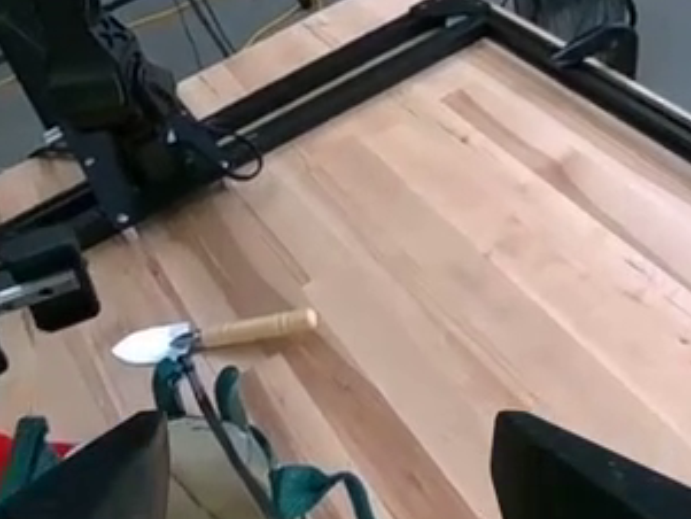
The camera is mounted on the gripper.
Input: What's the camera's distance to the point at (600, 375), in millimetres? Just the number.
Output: 515
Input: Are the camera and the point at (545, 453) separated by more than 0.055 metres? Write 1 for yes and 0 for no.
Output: 1
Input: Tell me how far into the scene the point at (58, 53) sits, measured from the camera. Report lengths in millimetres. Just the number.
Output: 596
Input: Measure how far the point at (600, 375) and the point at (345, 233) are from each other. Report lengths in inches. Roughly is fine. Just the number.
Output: 9
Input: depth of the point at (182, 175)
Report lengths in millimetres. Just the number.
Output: 718
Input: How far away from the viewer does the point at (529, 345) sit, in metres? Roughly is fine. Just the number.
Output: 0.54
